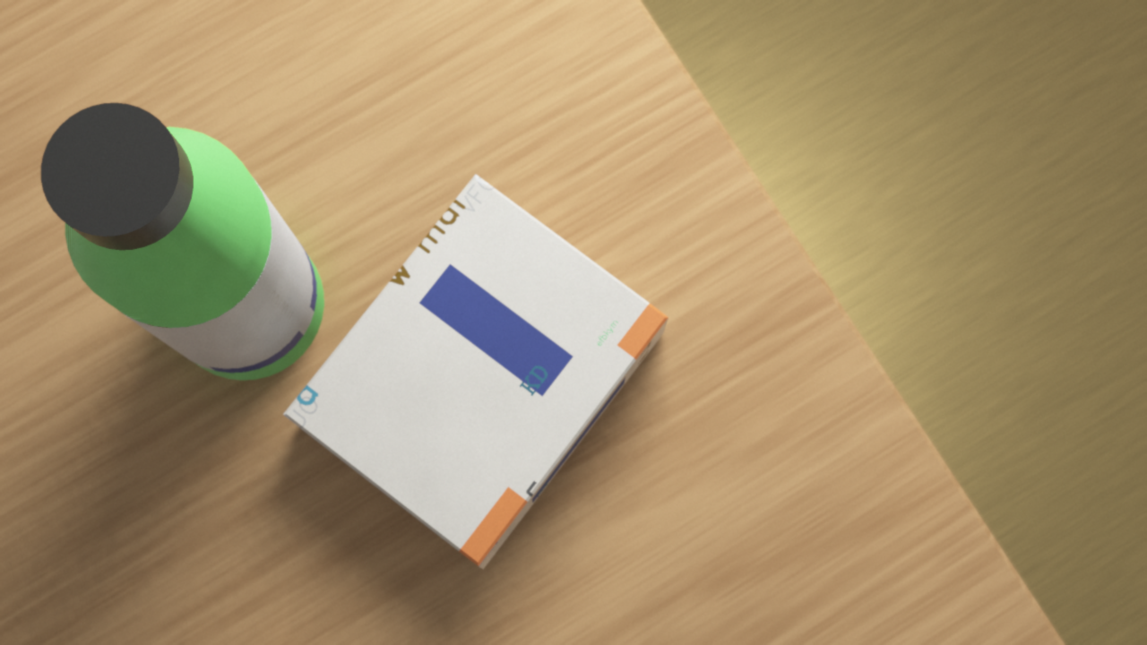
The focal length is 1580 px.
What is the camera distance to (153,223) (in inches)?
13.41

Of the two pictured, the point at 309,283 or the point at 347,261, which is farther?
the point at 347,261

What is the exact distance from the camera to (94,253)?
0.363 metres

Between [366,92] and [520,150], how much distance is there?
52 mm

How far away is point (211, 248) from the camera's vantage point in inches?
14.54

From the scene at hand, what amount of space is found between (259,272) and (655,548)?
15.2cm

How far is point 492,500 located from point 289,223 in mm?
113

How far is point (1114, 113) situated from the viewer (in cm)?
132.1

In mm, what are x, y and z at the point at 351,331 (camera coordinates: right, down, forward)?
(-64, 3, 457)

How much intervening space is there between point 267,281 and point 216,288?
0.092 ft

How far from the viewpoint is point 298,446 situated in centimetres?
47.8

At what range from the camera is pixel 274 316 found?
0.430 m

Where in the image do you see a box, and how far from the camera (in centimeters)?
(478, 370), 45.5 centimeters

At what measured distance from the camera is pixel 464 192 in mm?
465

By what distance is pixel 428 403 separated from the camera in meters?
0.453

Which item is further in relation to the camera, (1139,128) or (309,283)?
(1139,128)

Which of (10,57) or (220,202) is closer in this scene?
(220,202)

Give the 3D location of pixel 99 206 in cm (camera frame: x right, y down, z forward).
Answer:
(-10.2, -2.5, 33.9)
